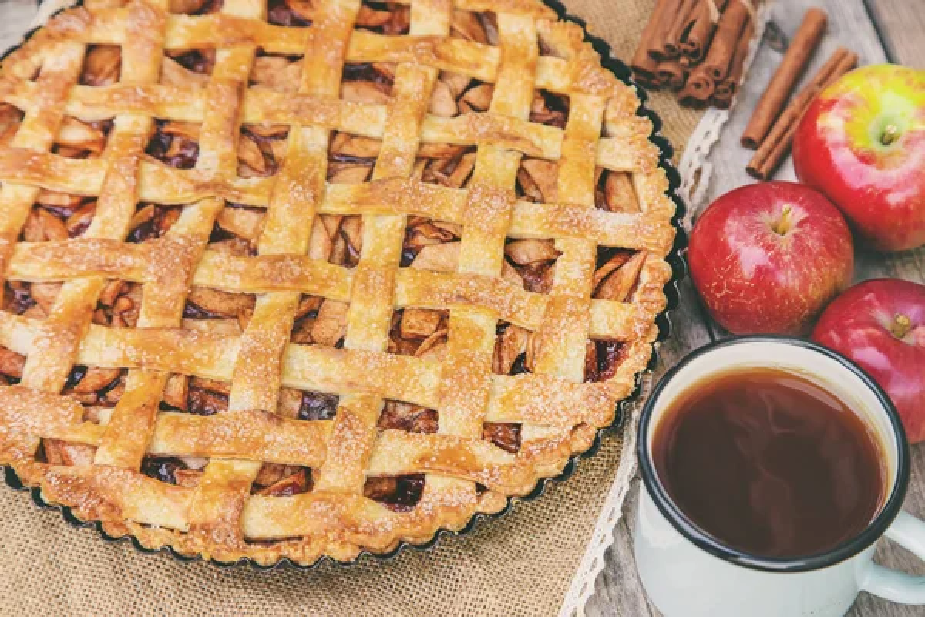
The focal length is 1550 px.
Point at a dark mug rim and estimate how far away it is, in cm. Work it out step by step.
Pixel: (748, 557)
Endpoints: (637, 452), (905, 489)
Apparent size = √((905 − 637)² + (489 − 452)²) = 271 px
Physical size ≈ 8.5 cm
Distance from the camera = focal length × physical size / apparent size = 1550 × 8.5 / 271 = 48.6 cm
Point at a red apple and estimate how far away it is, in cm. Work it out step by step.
Pixel: (884, 341)
Endpoints: (857, 284), (924, 438)
Apparent size = √((924 − 857)² + (438 − 284)²) = 168 px
Physical size ≈ 6.3 cm
Distance from the camera = focal length × physical size / apparent size = 1550 × 6.3 / 168 = 58.1 cm
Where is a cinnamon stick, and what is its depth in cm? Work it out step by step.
Pixel: (785, 77)
Endpoints: (746, 147), (822, 11)
Apparent size = √((822 − 746)² + (147 − 11)²) = 156 px
Physical size ≈ 6.7 cm
Distance from the camera = focal length × physical size / apparent size = 1550 × 6.7 / 156 = 66.6 cm
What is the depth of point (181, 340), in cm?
56.7
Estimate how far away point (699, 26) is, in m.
0.66
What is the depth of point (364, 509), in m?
0.54
